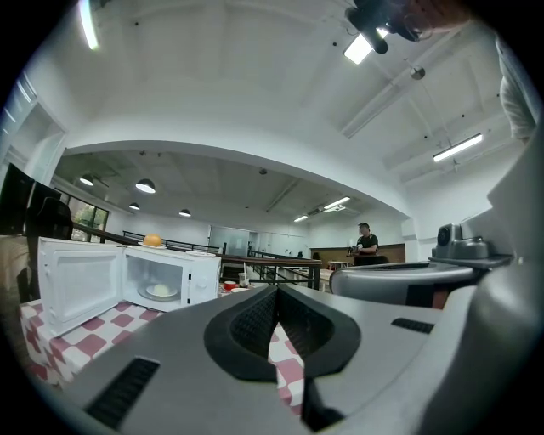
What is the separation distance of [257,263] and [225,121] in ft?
6.05

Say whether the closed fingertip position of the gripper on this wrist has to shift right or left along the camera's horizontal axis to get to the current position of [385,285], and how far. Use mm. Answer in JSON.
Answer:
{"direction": "right", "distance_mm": 61}

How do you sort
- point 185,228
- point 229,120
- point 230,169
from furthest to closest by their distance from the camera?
1. point 185,228
2. point 230,169
3. point 229,120

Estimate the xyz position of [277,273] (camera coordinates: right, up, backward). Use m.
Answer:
(0.086, -1.203, -2.785)

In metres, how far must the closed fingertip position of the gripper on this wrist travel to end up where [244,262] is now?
0.96

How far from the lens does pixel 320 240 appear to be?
220.00 inches

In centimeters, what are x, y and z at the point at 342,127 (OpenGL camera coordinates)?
(137.3, 183.8, -204.3)

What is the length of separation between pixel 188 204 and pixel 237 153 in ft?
15.27

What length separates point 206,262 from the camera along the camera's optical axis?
0.44 meters

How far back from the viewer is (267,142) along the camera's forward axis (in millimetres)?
1530

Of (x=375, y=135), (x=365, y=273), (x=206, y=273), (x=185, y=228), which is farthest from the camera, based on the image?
(x=185, y=228)

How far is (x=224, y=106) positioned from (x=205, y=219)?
4.47m

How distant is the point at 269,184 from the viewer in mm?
4149

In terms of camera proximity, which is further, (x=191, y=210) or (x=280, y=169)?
(x=191, y=210)

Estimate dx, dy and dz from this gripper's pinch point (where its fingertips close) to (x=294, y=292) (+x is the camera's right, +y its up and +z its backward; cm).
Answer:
(0.8, -0.3, 1.8)

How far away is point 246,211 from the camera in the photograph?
5.57m

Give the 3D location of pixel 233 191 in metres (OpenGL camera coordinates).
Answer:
(-1.506, 1.070, -4.608)

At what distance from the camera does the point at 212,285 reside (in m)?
0.42

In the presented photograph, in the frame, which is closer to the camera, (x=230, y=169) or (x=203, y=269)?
(x=203, y=269)

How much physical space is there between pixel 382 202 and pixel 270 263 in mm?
2523

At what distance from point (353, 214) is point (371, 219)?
764 mm

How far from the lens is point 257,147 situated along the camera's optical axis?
1.46m

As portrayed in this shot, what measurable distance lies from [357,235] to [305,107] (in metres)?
4.43

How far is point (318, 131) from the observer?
1.90 meters

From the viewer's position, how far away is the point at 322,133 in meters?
1.92

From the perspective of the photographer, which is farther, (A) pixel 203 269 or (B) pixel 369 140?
(B) pixel 369 140

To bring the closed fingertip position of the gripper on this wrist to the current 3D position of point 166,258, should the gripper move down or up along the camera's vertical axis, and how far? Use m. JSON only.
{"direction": "down", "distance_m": 0.098}
